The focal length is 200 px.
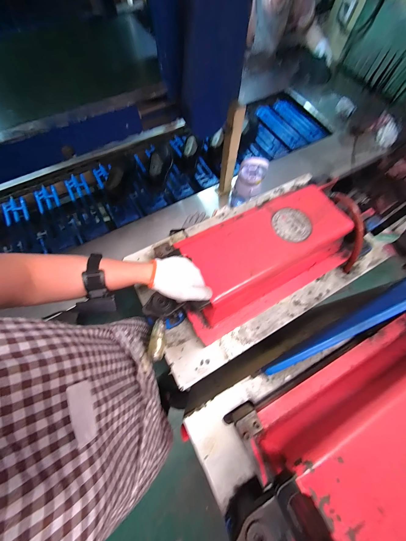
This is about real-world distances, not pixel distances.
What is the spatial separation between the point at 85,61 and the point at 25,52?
0.515 feet

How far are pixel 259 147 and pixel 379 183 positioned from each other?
2.600 feet

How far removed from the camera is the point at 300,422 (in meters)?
0.396

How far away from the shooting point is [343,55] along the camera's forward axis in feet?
4.341

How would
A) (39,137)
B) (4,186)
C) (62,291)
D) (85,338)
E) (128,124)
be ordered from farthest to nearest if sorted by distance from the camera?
1. (4,186)
2. (128,124)
3. (39,137)
4. (62,291)
5. (85,338)

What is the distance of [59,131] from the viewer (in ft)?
1.449

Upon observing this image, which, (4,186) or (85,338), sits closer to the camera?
(85,338)

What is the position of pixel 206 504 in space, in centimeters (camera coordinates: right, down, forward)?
(1.8, 122.7, 103.7)

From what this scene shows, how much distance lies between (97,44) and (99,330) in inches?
34.93

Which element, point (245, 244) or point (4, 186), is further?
point (4, 186)

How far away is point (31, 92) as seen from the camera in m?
0.630

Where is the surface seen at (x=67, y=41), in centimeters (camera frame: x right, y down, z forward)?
(-41.0, -69.5, 60.0)

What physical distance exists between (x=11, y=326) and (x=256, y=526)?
0.502 metres

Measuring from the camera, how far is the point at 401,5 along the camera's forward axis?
103.9 cm

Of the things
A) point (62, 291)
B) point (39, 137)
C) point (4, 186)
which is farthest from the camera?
point (4, 186)

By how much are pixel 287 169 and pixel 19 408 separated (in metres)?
1.198

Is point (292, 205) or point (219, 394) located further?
point (292, 205)

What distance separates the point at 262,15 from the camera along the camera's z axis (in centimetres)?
112.3

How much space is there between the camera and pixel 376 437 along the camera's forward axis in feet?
1.122

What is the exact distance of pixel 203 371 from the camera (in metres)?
0.487

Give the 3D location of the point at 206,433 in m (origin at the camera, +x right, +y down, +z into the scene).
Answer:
(0.008, 0.365, 0.442)

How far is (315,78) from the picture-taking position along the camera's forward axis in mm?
1218

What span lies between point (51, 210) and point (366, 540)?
1.508m
